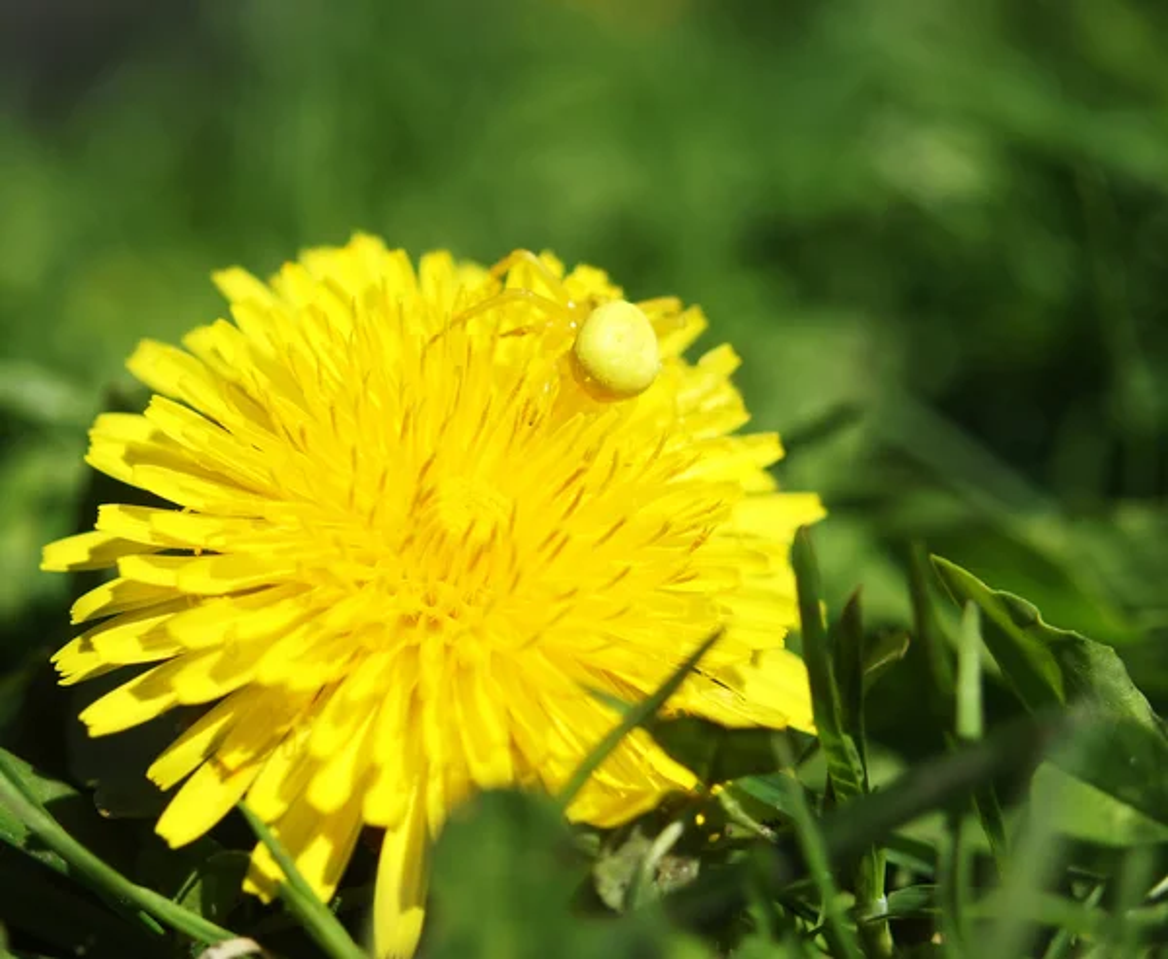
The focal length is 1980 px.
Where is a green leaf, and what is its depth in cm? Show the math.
Pixel: (824, 677)
Edge pixels: (797, 533), (847, 800)
Size in pixels = sqrt((847 - 797)**2 + (800 - 533)**2) = 272 px
Real size ~ 1.3 cm
Depth = focal length * real size / size in pixels = 1980 * 1.3 / 272 = 9.5 cm
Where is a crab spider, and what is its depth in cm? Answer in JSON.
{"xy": [594, 329], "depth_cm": 9.9}
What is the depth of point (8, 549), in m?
0.124
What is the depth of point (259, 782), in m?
0.091
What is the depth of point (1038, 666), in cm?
9.7
